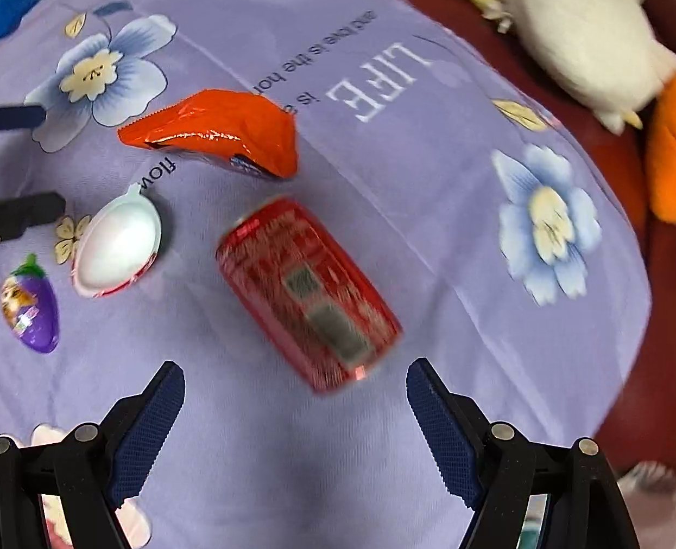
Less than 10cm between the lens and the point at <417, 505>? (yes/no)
No.

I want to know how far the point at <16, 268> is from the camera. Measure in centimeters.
~16.3cm.

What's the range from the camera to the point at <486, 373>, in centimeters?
~20.4cm.

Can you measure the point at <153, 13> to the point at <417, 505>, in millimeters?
~480mm.

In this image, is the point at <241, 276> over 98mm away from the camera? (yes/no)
Yes.

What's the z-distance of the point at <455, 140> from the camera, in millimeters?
~230mm.

